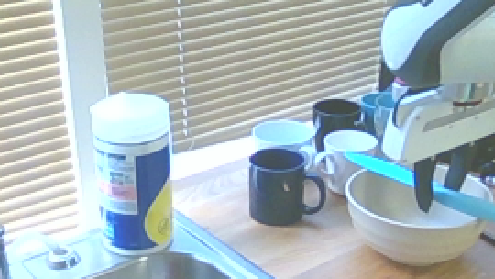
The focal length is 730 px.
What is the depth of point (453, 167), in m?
0.96
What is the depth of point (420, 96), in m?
0.86
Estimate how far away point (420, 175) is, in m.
0.92
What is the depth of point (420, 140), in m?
0.87
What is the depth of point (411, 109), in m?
0.85
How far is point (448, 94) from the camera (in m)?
0.85
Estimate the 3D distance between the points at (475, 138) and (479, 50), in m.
0.25
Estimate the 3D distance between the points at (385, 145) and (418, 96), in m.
0.07
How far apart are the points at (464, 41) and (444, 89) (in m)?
0.15
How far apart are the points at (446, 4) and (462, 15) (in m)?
0.02
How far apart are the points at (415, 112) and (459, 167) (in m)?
0.16
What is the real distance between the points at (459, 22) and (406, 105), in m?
0.21
